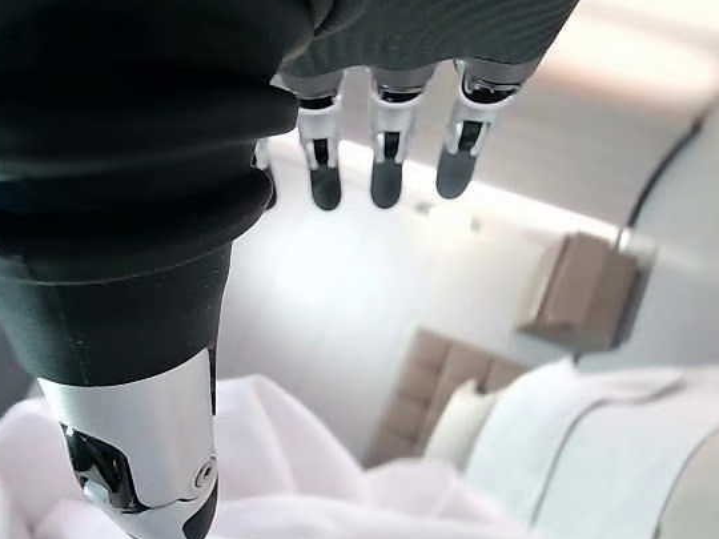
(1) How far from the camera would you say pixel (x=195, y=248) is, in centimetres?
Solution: 7.1 cm.
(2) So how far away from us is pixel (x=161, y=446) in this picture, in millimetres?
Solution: 92 mm.
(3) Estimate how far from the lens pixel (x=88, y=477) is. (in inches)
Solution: 3.7 in.
